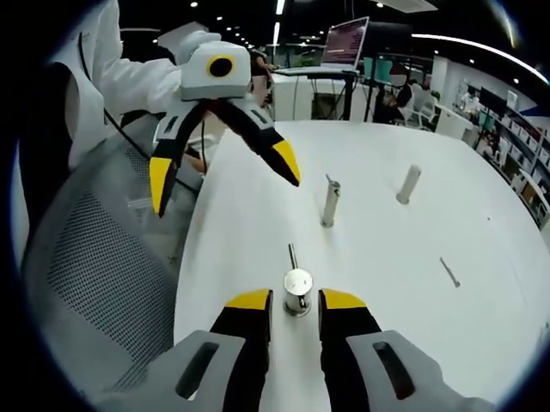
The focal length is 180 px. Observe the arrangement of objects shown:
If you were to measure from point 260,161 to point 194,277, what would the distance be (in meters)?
0.245

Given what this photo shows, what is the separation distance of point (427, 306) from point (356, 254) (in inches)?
4.47

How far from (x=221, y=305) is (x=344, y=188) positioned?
0.240 metres

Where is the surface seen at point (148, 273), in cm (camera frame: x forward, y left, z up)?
(16.8, 17.0, -7.8)

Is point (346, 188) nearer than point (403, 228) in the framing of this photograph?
No

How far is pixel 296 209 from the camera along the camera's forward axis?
251mm

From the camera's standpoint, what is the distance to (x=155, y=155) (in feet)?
0.412

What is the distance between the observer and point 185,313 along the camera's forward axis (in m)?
0.146

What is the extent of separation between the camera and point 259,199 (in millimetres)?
266

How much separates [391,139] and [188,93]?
516mm

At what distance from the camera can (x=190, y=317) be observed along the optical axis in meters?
0.144

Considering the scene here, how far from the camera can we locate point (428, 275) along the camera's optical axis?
0.164m

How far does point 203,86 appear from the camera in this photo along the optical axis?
0.139 m

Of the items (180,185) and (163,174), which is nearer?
(163,174)

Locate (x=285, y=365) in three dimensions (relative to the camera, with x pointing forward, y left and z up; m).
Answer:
(0.116, 0.001, -0.135)

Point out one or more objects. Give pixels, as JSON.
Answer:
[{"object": "loose cotter pin", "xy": [449, 270]}]

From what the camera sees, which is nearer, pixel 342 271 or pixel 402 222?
pixel 342 271

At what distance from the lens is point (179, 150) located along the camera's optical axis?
14.3cm
